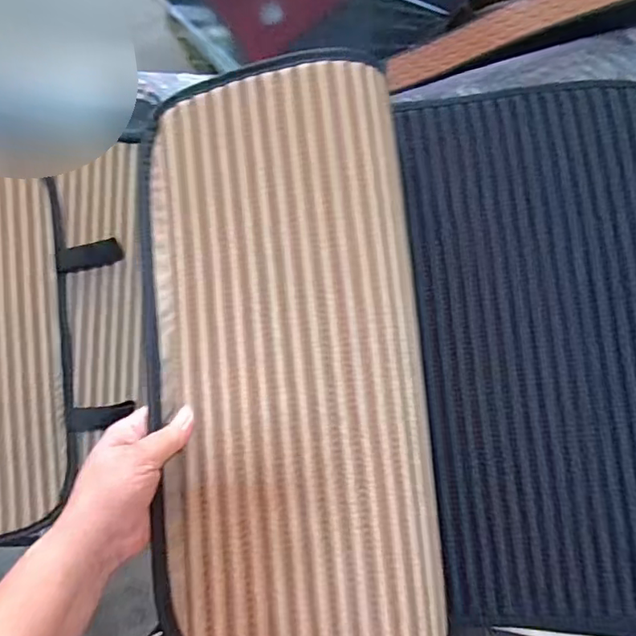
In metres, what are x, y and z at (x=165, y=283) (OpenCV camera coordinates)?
(-0.119, -0.027, 0.419)

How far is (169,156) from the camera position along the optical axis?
0.436m

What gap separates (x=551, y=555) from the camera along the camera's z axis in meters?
0.467

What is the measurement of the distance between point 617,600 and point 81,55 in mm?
1556

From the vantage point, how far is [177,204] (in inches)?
16.96

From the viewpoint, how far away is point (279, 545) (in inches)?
14.86

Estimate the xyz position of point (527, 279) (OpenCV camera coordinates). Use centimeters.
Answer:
(18.1, -3.4, 49.0)

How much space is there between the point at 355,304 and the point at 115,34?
133.9 centimetres

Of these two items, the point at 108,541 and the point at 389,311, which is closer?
the point at 108,541

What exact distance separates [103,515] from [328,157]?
11.52 inches

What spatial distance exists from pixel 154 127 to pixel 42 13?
1.221 m

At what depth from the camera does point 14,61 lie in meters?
1.346

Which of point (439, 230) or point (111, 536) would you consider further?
point (439, 230)

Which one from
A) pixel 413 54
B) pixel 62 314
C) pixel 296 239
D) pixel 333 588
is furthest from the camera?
pixel 413 54

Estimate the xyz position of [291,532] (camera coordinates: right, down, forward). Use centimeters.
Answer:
(-1.9, 14.6, 37.9)

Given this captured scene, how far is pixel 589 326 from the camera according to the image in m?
0.485

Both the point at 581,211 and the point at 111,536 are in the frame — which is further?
the point at 581,211

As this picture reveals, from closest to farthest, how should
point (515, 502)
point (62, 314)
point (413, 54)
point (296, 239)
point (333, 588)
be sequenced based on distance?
point (333, 588)
point (296, 239)
point (515, 502)
point (62, 314)
point (413, 54)

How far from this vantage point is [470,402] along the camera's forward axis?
0.484 m

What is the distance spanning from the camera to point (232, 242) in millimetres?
421

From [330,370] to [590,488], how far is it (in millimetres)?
247

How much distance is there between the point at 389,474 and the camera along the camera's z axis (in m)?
0.391

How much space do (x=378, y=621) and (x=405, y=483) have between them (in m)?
0.091
